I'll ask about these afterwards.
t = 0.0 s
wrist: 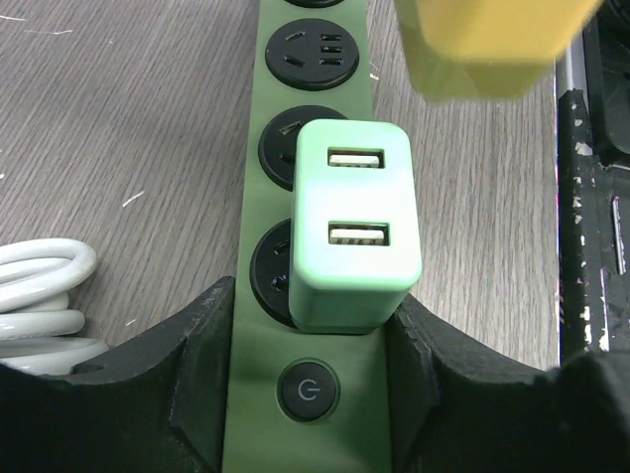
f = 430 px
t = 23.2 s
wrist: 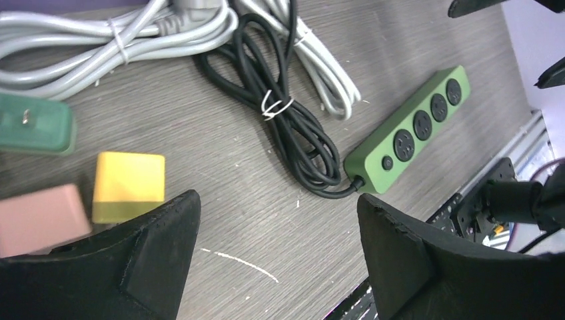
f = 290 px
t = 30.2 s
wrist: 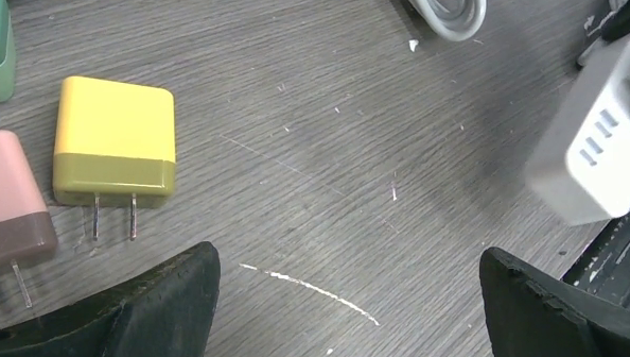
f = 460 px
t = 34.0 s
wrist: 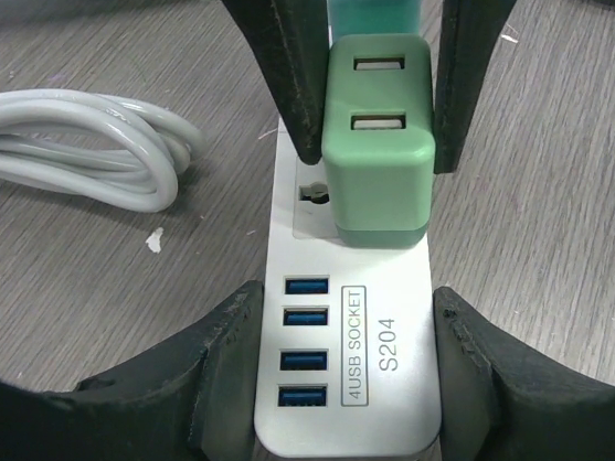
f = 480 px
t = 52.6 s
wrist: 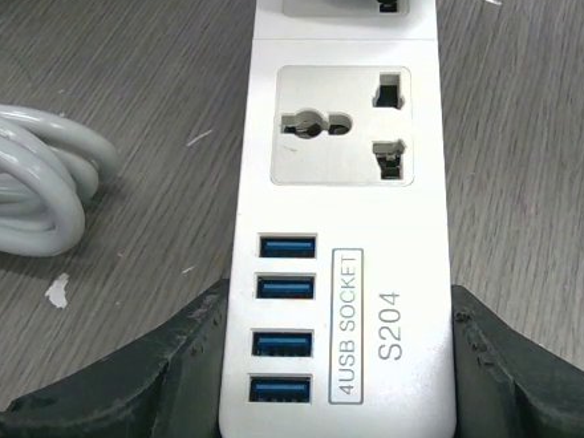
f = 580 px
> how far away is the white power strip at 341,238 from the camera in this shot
about 5.1 inches
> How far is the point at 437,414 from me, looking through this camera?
about 4.4 inches
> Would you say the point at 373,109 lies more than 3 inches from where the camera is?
yes
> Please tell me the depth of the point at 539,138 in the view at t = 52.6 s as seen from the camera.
about 7.2 inches
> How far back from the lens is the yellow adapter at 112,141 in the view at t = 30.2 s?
about 6.9 inches
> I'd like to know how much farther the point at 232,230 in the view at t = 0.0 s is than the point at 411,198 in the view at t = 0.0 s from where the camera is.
about 3.0 inches
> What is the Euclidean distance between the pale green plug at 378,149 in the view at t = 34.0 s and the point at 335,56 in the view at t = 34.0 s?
about 1.2 inches
